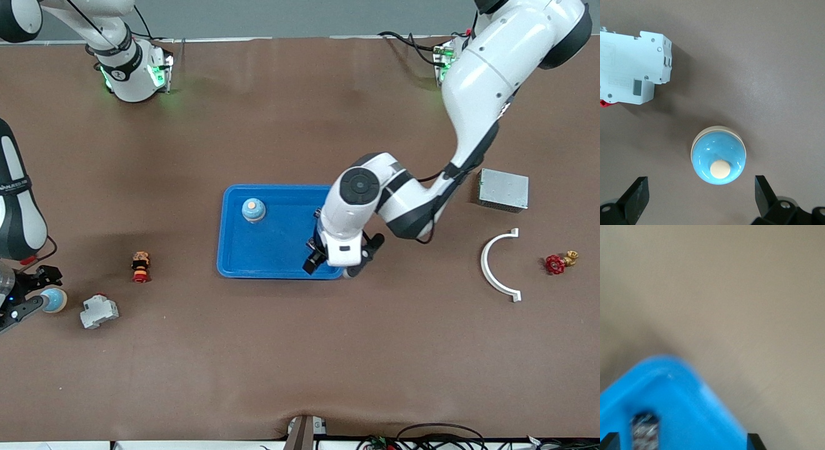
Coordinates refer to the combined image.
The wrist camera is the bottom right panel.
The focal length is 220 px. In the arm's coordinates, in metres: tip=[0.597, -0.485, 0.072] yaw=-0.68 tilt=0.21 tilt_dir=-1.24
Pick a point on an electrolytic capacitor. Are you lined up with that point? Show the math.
Electrolytic capacitor: at (644, 446)
Going straight down, the gripper lands at: (675, 409)
Error right in the image: about -0.033 m
Error up in the image: about -0.032 m
Image right, in the arm's axes = (cos(yaw), sin(yaw)) = (cos(-0.68), sin(-0.68)) = (0.778, -0.629)
Image up, in the arm's axes = (-sin(yaw), cos(yaw)) = (0.629, 0.778)
Move = error right * image right + error up * image up = -0.033 * (0.778, -0.629) + (-0.032) * (0.629, 0.778) = (-0.046, -0.004) m
Target = tip + move = (0.597, -0.485) + (-0.046, -0.004) = (0.551, -0.489) m
Distance to move = sqrt((-0.046)^2 + (-0.004)^2) = 0.046 m
Lined up (within 0.02 m)? 0.046 >= 0.02, so no
